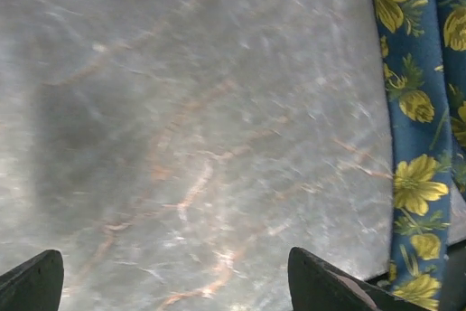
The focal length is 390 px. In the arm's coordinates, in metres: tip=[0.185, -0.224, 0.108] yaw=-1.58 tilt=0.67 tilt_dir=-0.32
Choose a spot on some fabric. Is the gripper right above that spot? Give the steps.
Fabric: at (450, 150)
Spot straight below the gripper: (136, 202)
Error right in the picture ≈ 0.204 m
Error up in the picture ≈ 0.030 m
Picture right, in the arm's axes = (cos(yaw), sin(yaw)) = (cos(-1.58), sin(-1.58)) = (-0.009, -1.000)
Picture up, in the arm's axes = (-sin(yaw), cos(yaw)) = (1.000, -0.009)
Move = error right · picture right + error up · picture up = 0.204 · (-0.009, -1.000) + 0.030 · (1.000, -0.009) = (0.028, -0.204) m
Target = tip + move = (0.185, -0.224) + (0.028, -0.204) = (0.213, -0.428) m
Length of the move = √(0.028² + (-0.204)²) = 0.206 m
Lined up (within 0.02 m)? 0.206 ≥ 0.02, so no
